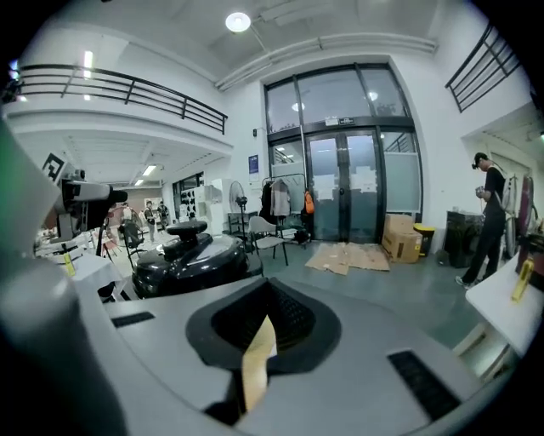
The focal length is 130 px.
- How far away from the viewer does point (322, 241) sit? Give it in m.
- Roughly 2.835 meters
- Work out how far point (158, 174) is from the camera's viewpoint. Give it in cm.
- Roughly 419.1 centimeters
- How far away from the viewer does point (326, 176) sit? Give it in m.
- Roughly 2.633 meters
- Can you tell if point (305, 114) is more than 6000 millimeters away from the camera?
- No
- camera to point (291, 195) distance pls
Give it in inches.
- Roughly 116.6 inches
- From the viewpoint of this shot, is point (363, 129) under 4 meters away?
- Yes
